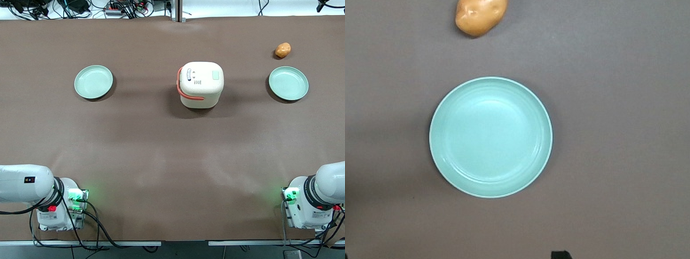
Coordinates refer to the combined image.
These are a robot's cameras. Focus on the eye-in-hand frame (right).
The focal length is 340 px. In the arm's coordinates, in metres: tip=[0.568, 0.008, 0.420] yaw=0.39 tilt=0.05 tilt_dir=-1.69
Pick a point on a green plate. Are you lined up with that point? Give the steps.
Green plate: pixel (491, 137)
Spot straight below the gripper: (476, 120)
Gap right in the image ≈ 0.026 m
Gap up in the image ≈ -0.029 m
Image right, in the arm's axes = (cos(yaw), sin(yaw)) = (cos(0.39), sin(0.39)) = (0.925, 0.380)
Image up, in the arm's axes = (-sin(yaw), cos(yaw)) = (-0.380, 0.925)
Move = gap right × image right + gap up × image up = 0.026 × (0.925, 0.380) + (-0.029) × (-0.380, 0.925) = (0.035, -0.017) m
Goal = tip + move = (0.568, 0.008) + (0.035, -0.017) = (0.603, -0.009) m
Length of the move = √(0.035² + (-0.017)²) = 0.039 m
Lined up (within 0.02 m)? 0.039 ≥ 0.02, so no
